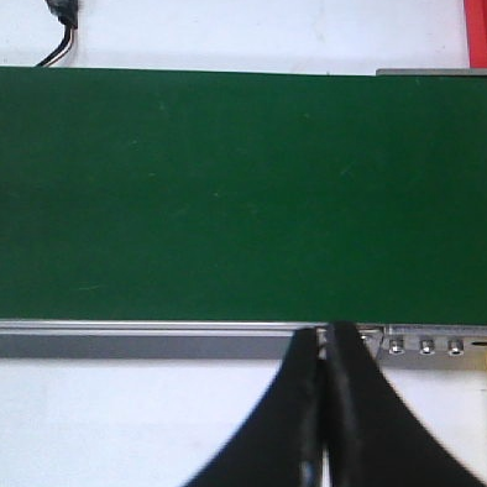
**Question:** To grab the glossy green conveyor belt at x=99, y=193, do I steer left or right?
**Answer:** The lateral correction needed for the glossy green conveyor belt at x=99, y=193 is to the left.

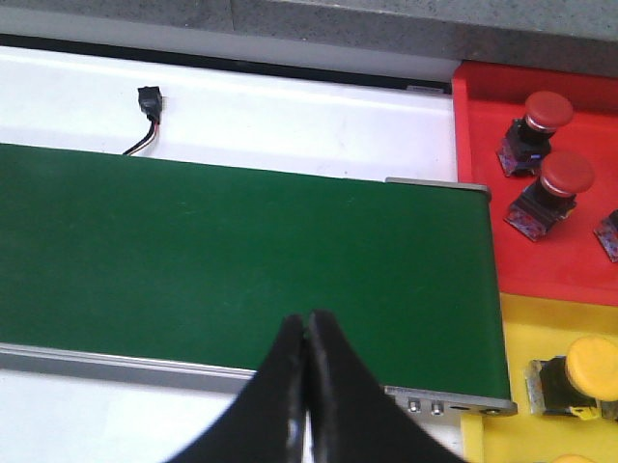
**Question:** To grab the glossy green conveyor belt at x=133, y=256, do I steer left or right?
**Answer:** The lateral correction needed for the glossy green conveyor belt at x=133, y=256 is to the left.

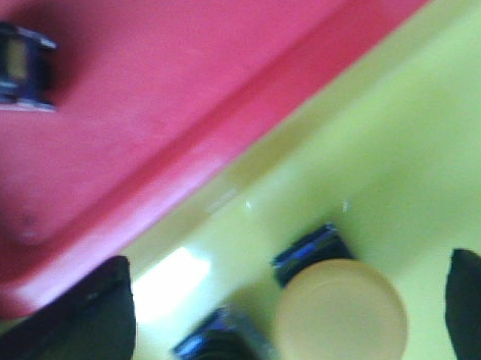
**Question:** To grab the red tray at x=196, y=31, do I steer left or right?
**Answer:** The lateral correction needed for the red tray at x=196, y=31 is to the left.

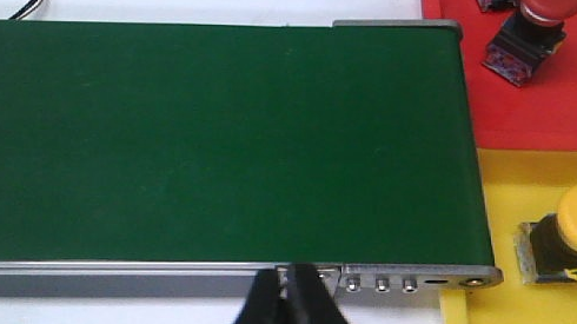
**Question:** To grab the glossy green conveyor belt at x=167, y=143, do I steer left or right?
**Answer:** The lateral correction needed for the glossy green conveyor belt at x=167, y=143 is to the left.

